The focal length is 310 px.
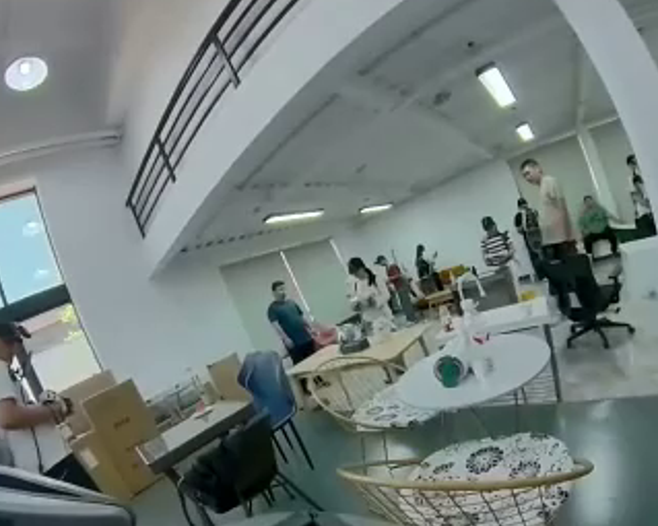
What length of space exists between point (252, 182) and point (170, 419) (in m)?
3.23

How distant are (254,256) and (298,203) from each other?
4.519ft

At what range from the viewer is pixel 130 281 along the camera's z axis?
424.5 cm

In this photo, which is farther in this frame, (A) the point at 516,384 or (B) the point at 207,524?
(B) the point at 207,524

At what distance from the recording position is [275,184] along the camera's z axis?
4146 millimetres

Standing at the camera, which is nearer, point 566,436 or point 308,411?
point 566,436

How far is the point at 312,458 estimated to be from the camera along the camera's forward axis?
6.177ft

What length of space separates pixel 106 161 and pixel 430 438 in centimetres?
581.5

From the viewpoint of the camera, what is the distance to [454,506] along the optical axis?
502mm

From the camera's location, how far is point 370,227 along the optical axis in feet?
22.90

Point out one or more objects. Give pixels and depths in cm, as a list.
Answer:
- chair (485, 473): 60.4 cm

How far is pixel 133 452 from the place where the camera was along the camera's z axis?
7.646 ft

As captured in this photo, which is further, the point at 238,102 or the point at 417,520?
the point at 238,102

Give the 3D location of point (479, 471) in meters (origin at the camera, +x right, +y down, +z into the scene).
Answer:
(0.395, 0.500, 0.621)

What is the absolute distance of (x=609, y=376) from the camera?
1780mm

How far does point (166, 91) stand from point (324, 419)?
406.9cm

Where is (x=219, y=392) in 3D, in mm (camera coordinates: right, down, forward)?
(-1705, 1922, 4312)

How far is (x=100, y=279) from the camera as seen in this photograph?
13.051 feet
